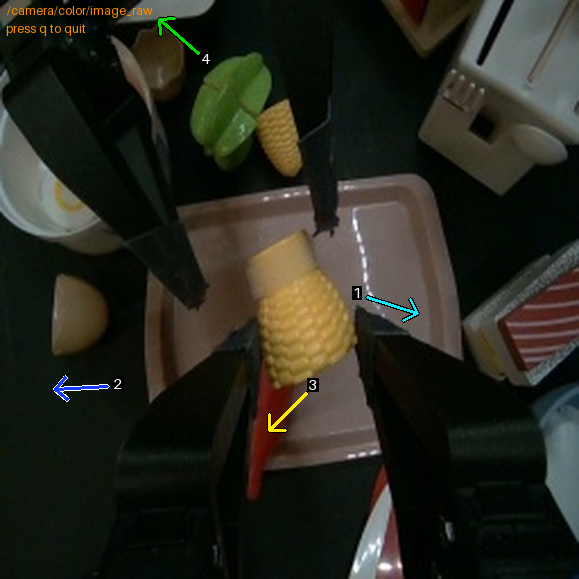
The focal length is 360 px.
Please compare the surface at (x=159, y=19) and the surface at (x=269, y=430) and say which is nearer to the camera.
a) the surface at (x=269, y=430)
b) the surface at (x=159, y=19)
a) the surface at (x=269, y=430)
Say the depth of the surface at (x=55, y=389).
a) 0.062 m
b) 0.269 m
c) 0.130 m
b) 0.269 m
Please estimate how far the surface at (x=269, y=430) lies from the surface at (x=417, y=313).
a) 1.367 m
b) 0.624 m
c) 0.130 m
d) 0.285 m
c) 0.130 m
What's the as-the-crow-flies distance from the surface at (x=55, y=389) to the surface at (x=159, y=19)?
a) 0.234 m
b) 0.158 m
a) 0.234 m
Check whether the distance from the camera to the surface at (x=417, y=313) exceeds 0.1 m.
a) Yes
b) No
a) Yes
